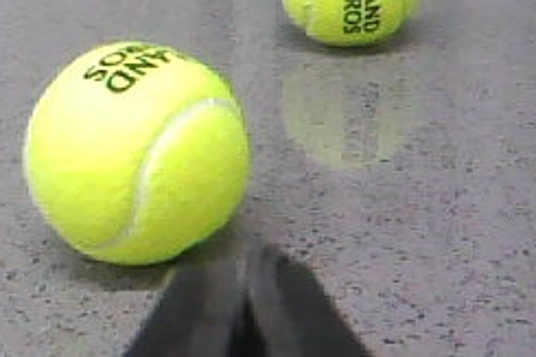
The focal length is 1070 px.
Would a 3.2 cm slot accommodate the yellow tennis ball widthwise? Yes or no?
No.
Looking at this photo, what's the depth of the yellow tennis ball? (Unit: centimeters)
Roughly 30.1 cm.
